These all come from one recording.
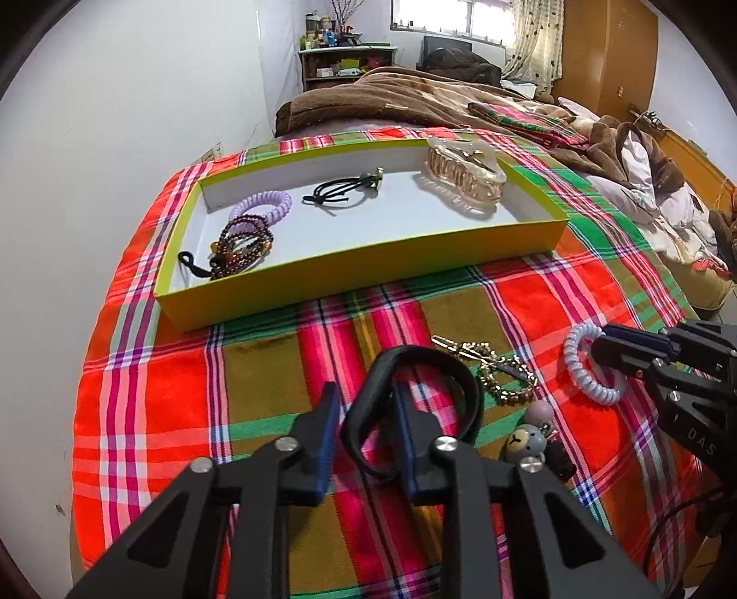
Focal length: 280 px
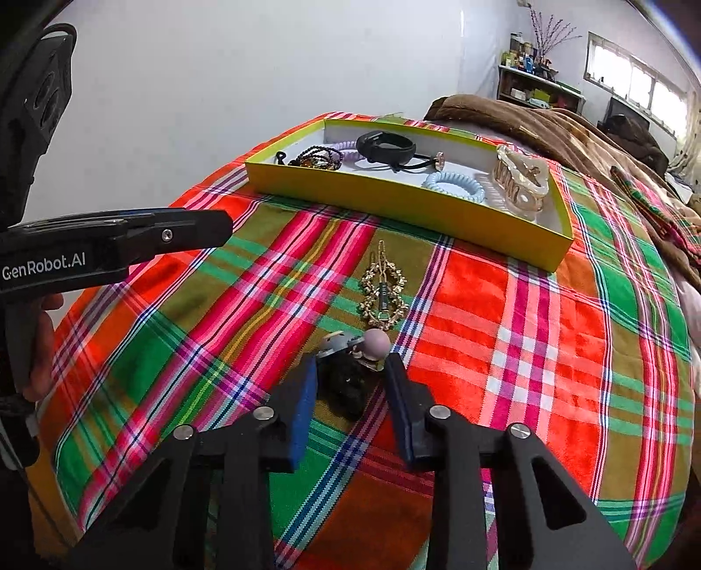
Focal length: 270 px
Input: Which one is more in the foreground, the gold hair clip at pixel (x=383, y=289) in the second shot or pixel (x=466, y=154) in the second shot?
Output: Closer: the gold hair clip at pixel (x=383, y=289) in the second shot
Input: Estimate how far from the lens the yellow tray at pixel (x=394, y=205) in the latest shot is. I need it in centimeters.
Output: It's 18.5cm away.
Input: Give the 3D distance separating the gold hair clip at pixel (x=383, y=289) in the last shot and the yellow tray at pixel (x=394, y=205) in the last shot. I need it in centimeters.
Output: Estimated: 6.8cm.
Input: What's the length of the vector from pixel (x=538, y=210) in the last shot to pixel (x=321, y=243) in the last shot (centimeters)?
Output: approx 19.0cm
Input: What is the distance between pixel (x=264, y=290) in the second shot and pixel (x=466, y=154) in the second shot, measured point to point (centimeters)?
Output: approx 25.7cm
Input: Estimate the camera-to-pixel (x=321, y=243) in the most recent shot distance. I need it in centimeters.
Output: That's 18.6cm.
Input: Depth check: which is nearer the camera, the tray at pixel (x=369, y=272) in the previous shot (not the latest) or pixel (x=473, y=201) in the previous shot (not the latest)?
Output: It's the tray at pixel (x=369, y=272) in the previous shot (not the latest).
